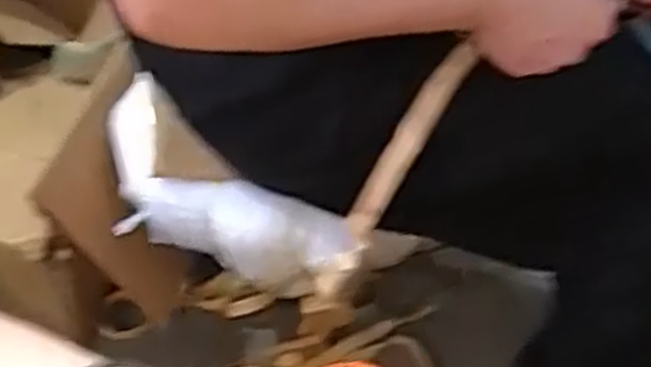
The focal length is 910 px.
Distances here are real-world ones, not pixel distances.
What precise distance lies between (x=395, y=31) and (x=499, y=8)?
0.069 metres

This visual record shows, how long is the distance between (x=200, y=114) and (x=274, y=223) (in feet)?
0.459

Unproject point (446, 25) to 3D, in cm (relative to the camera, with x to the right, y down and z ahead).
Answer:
(7.9, -10.6, 61.3)

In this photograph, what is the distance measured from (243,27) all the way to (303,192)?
0.225 metres

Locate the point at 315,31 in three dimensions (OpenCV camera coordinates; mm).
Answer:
(-7, -96, 573)

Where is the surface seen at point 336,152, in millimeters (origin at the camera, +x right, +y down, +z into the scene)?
(7, -24, 690)

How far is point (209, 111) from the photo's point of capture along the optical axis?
2.281 ft

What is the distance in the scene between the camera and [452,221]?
2.505ft

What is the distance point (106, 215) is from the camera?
839 millimetres

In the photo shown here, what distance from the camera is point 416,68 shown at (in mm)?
652

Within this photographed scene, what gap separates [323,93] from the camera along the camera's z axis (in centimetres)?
66.1

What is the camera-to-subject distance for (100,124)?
869 mm

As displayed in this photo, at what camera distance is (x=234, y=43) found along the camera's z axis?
22.42 inches

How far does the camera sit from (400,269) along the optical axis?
1.122 m

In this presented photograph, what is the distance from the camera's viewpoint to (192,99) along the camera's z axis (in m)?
0.692
